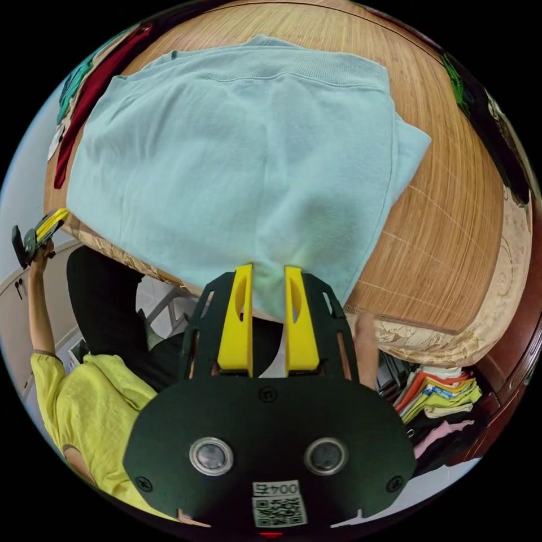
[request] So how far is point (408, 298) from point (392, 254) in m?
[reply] 0.111
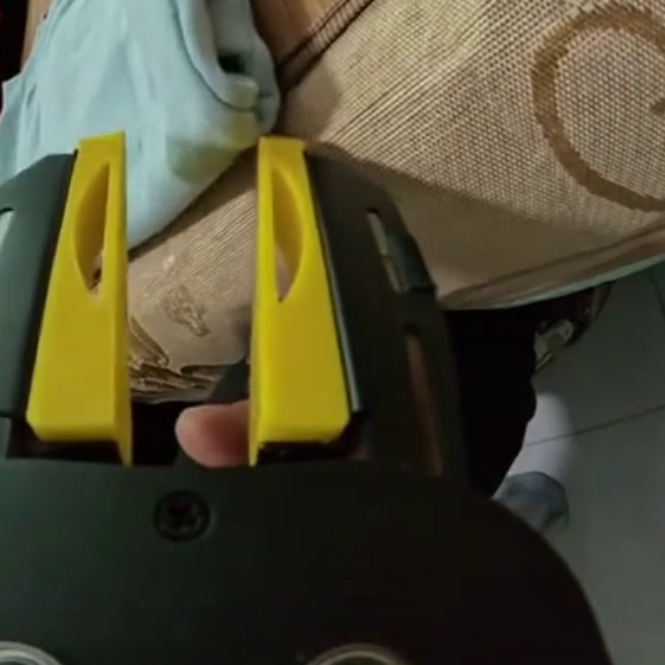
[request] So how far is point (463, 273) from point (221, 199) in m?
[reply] 0.146
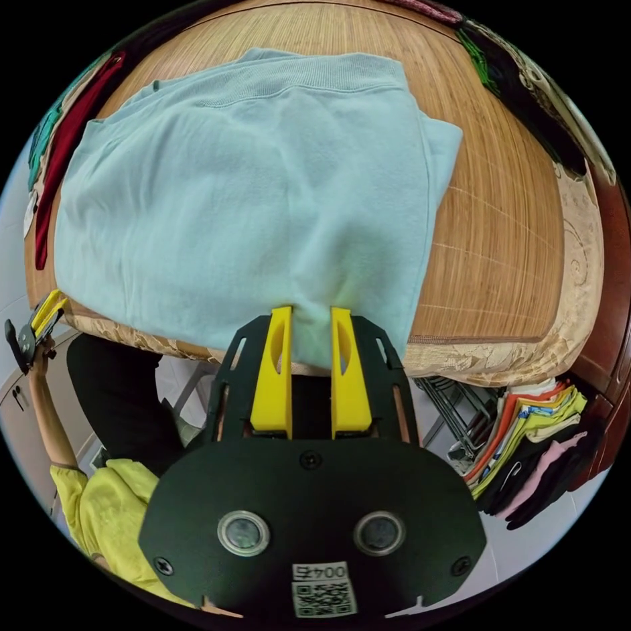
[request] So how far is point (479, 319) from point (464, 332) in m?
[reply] 0.040
